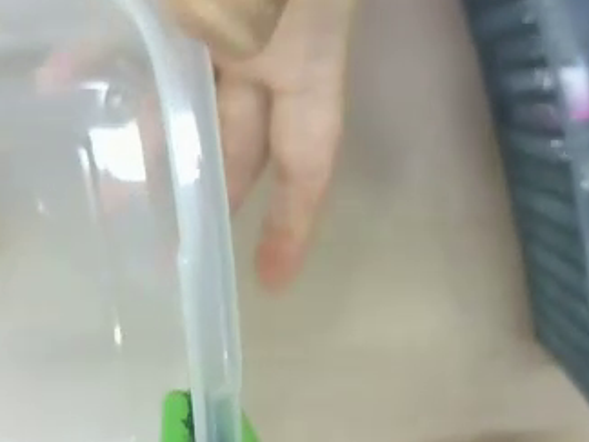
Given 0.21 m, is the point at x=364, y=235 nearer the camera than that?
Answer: nope
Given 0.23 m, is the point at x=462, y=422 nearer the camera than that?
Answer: nope
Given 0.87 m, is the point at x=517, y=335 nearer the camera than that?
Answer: yep
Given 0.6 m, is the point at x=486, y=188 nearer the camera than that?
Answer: yep
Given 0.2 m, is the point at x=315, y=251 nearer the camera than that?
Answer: nope
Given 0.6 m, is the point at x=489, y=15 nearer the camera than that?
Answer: yep
